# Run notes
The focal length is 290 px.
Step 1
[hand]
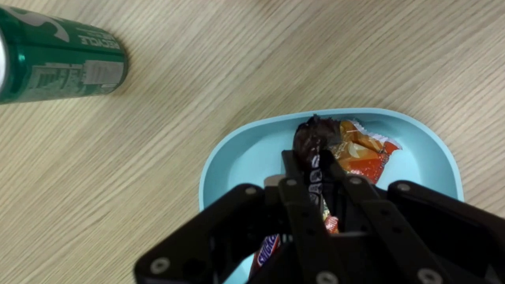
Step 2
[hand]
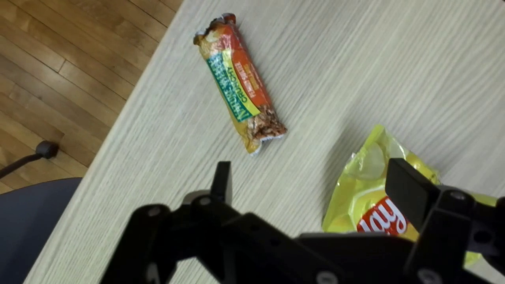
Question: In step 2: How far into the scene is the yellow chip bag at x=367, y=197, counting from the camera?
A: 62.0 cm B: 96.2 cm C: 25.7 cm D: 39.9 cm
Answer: C

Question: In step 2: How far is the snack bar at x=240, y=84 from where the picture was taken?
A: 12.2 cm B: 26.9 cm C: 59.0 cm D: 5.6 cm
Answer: B

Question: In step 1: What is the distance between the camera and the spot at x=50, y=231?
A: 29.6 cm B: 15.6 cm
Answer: A

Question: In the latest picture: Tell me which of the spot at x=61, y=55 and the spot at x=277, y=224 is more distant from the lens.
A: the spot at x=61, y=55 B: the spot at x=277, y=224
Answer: A

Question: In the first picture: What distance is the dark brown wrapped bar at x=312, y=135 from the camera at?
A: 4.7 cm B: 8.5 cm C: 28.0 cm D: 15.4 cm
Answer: D

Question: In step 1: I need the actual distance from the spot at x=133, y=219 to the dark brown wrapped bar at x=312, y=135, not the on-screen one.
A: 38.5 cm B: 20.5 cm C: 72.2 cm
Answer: B

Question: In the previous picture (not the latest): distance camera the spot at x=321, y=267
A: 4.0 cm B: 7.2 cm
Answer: B

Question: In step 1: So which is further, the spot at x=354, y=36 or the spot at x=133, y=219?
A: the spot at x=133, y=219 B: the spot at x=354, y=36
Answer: A

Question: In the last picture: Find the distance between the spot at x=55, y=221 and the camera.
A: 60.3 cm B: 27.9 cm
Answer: A

